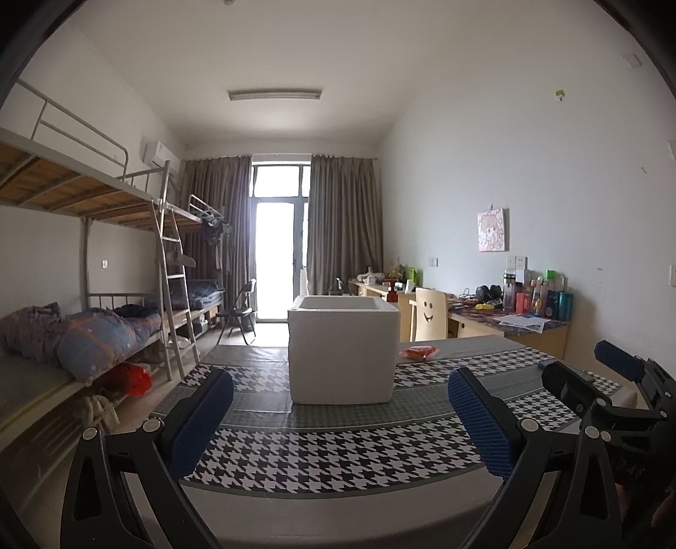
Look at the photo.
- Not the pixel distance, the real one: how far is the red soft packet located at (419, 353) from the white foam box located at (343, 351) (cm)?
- 29.2 cm.
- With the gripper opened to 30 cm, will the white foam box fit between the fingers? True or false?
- True.
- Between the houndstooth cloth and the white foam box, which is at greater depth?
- The white foam box.
